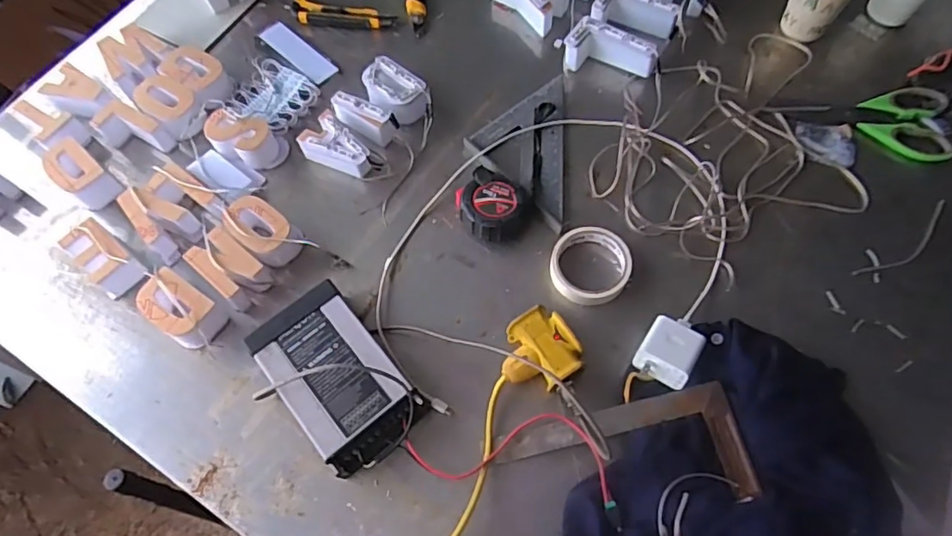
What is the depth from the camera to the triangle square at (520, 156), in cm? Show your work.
Edge pixels: (558, 75), (558, 233)
True size across the view ≈ 20.6 cm
Size in pixels = 233 − 75 = 158 px
Focal length ≈ 580 px
Distance from the camera = focal length × true size ÷ size in pixels = 580 × 20.6 ÷ 158 = 75.6 cm
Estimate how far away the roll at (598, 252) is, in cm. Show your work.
Edge pixels: (548, 265), (633, 265)
True size across the view ≈ 9.7 cm
Size in pixels = 633 − 548 = 85 px
Distance from the camera = focal length × true size ÷ size in pixels = 580 × 9.7 ÷ 85 = 66.2 cm
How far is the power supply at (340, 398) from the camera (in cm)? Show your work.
Edge pixels: (285, 308), (389, 453)
True size across the view ≈ 18.9 cm
Size in pixels = √((389 − 285)² + (453 − 308)²) = 178 px
Distance from the camera = focal length × true size ÷ size in pixels = 580 × 18.9 ÷ 178 = 61.6 cm
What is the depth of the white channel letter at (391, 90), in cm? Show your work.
Edge pixels: (365, 68), (425, 114)
True size across the view ≈ 10.0 cm
Size in pixels = √((425 − 365)² + (114 − 68)²) = 76 px
Distance from the camera = focal length × true size ÷ size in pixels = 580 × 10.0 ÷ 76 = 76.3 cm
